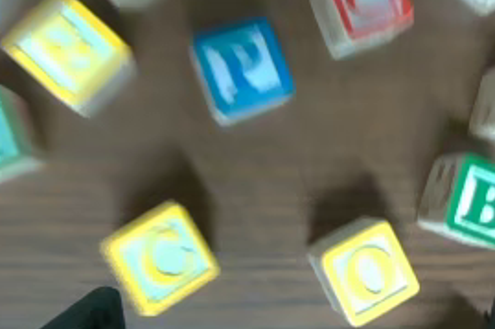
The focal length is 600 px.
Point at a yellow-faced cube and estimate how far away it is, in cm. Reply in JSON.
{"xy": [159, 256], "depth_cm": 21.1}
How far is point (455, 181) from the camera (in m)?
0.24
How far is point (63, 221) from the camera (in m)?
0.23
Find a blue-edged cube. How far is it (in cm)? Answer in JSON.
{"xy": [245, 78], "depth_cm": 22.4}
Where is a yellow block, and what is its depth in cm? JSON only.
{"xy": [363, 261], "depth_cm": 22.3}
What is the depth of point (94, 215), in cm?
23.7
